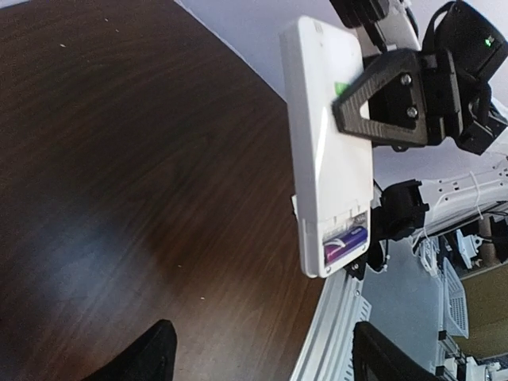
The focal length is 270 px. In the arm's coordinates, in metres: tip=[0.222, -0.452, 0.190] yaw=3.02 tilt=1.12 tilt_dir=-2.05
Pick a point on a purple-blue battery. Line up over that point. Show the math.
Purple-blue battery: pixel (346, 241)
Going straight down, the gripper lands at: (151, 337)
Gap right in the image ~ 0.056 m
Gap up in the image ~ 0.053 m
Image right, in the arm's axes = (cos(yaw), sin(yaw)) = (cos(3.02), sin(3.02)) = (-0.993, 0.121)
Image up, in the arm's axes = (-sin(yaw), cos(yaw)) = (-0.121, -0.993)
Move = gap right * image right + gap up * image up = 0.056 * (-0.993, 0.121) + 0.053 * (-0.121, -0.993) = (-0.062, -0.046) m
Target = tip + move = (0.222, -0.452) + (-0.062, -0.046) = (0.160, -0.498) m
Distance to move = sqrt((-0.062)**2 + (-0.046)**2) = 0.077 m
Already lined up (within 0.02 m)? 0.077 >= 0.02, so no
